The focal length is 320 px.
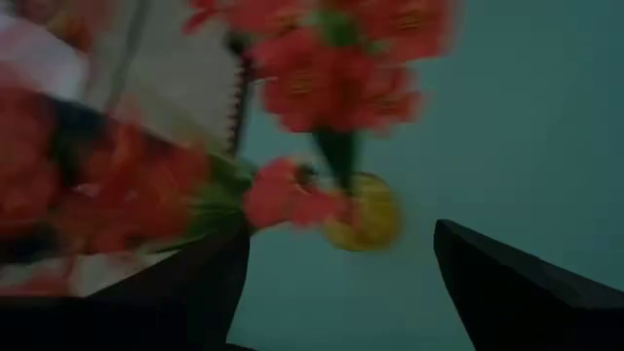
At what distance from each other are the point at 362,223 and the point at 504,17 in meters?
0.29

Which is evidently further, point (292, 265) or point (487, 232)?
point (292, 265)

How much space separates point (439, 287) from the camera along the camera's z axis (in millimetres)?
299

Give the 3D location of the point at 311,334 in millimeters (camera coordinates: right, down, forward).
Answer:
(-3, 168, 336)

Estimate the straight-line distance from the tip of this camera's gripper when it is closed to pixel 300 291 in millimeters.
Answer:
273

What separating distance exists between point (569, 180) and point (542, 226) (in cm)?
4.9

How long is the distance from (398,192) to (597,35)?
245 millimetres

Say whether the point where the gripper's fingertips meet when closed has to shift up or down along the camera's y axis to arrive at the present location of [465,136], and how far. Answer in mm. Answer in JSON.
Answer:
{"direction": "up", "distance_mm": 61}

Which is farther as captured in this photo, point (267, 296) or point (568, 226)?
point (267, 296)

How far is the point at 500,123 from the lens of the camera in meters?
0.32

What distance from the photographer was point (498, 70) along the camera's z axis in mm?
338

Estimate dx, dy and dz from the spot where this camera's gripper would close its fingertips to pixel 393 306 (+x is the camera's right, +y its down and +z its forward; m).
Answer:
(0.068, 0.109, 0.201)

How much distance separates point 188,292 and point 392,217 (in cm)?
23.5

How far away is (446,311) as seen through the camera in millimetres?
290

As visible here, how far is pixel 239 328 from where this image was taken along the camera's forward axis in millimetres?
374

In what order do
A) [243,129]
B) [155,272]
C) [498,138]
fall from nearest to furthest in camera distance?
[155,272]
[498,138]
[243,129]

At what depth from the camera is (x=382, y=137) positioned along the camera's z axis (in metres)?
0.37

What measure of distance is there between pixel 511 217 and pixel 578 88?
0.14 metres

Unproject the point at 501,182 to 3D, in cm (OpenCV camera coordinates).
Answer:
(18.2, 0.6, 30.5)

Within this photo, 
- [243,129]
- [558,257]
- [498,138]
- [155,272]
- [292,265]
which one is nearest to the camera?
[155,272]

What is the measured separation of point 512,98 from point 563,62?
5.7 centimetres

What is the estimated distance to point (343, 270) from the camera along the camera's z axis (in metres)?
0.34

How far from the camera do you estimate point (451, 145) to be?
1.103 ft

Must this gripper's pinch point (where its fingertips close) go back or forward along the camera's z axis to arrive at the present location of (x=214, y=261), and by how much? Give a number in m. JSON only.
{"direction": "back", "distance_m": 0.033}

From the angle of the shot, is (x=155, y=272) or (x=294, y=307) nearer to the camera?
(x=155, y=272)

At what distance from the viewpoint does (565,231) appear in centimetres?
27.2

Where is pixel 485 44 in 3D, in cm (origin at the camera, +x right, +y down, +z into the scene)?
(19.2, -14.9, 35.2)
